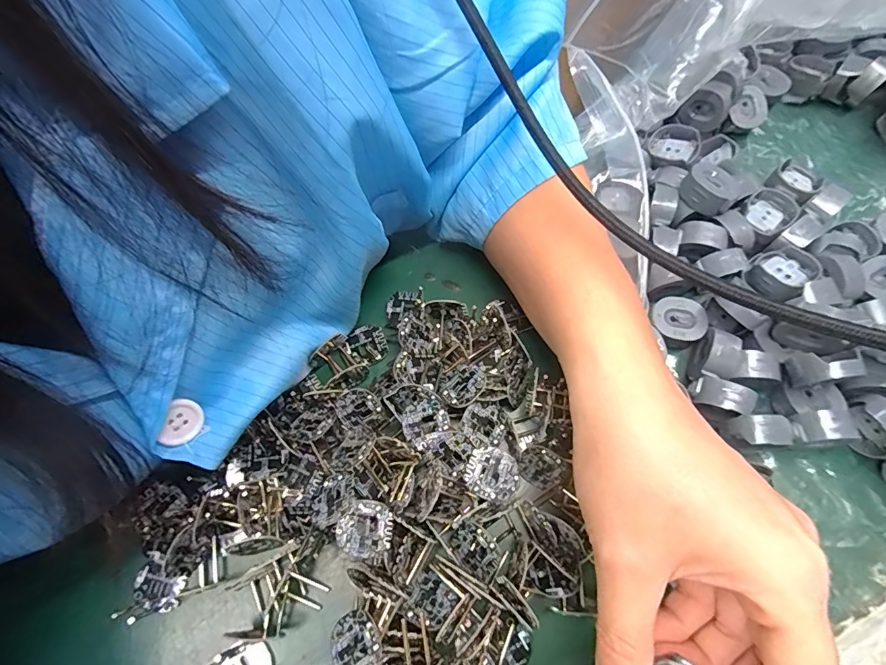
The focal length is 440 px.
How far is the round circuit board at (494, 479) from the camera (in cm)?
20.0
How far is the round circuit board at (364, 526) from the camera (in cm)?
19.0
